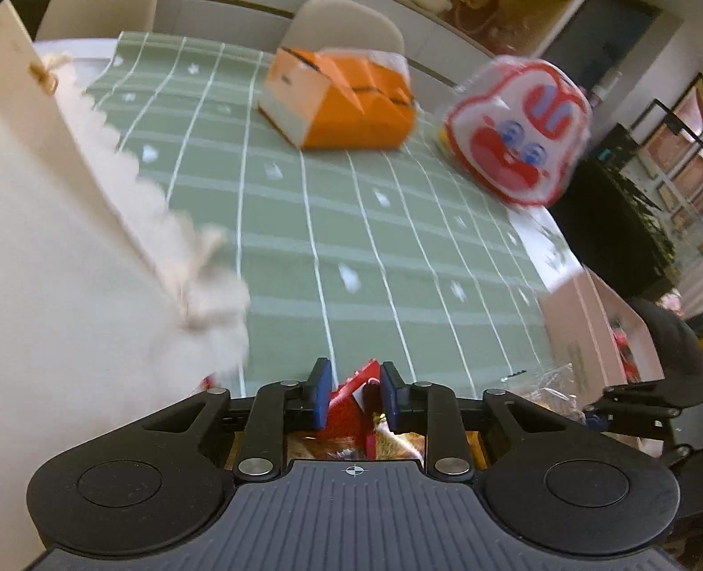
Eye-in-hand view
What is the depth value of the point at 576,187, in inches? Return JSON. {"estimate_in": 69.7}
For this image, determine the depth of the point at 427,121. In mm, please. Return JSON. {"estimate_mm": 456}
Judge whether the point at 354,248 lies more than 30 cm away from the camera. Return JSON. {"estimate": false}
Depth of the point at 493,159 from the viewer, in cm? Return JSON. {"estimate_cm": 39.8}
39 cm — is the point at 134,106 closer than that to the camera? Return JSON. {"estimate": true}
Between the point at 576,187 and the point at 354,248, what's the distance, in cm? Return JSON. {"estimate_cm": 222.6}
